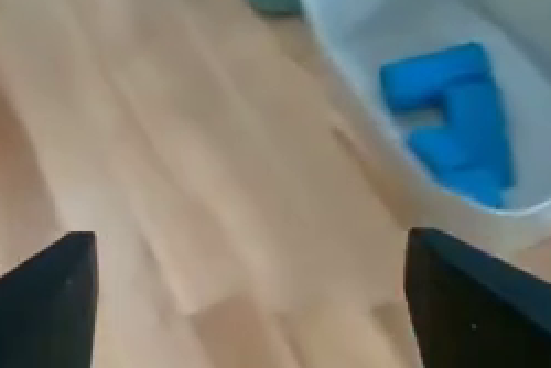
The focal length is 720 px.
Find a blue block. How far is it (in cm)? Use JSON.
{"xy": [415, 78], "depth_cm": 43.9}
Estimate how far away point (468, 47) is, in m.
0.44
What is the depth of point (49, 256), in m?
0.10
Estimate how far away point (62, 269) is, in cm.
9.0
